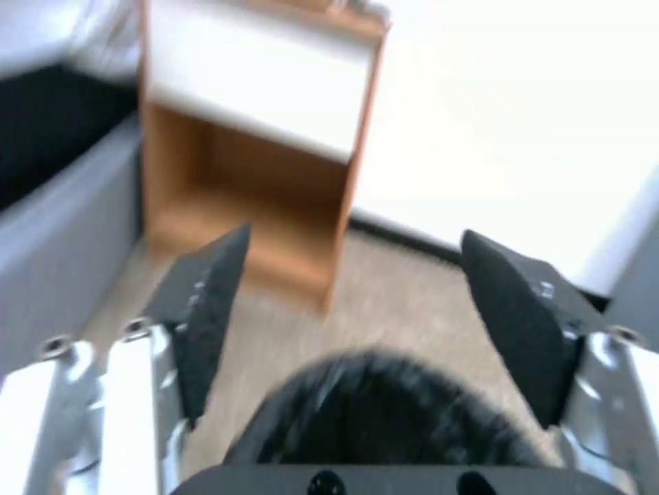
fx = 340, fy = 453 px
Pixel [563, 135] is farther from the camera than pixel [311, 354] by 19.0 centimeters.
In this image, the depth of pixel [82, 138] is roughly 53.0 centimeters.
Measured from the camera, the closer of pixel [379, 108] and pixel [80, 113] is pixel [80, 113].
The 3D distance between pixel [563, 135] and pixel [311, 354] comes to 74.3 centimeters.
